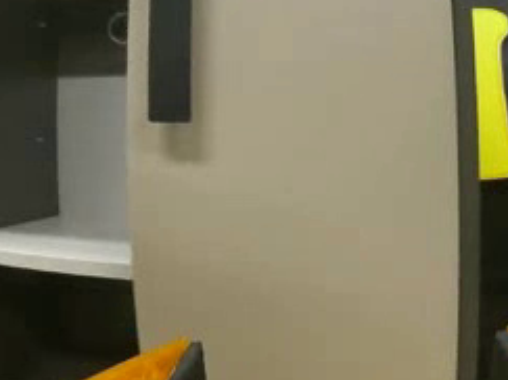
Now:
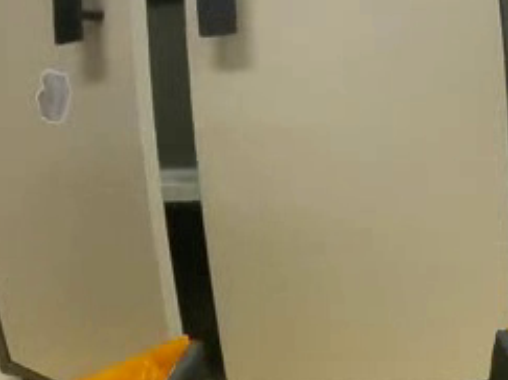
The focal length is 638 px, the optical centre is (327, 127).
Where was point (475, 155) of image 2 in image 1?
[424, 239]
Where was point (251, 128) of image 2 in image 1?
[196, 208]
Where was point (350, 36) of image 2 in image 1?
[301, 121]
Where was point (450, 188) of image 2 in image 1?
[394, 279]
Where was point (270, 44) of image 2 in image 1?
[220, 125]
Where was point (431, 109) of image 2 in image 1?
[379, 199]
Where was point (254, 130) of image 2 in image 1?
[198, 210]
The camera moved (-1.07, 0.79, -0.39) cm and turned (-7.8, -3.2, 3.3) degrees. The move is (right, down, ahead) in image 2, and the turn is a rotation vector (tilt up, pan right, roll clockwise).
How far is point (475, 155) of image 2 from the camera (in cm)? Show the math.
Same point in image 1: (424, 239)
Lens distortion: too large to triangulate
Estimated depth ≈ 42.7 cm
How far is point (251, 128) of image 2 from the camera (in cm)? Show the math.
Same point in image 1: (196, 208)
Lens distortion: too large to triangulate
Estimated depth ≈ 42.7 cm
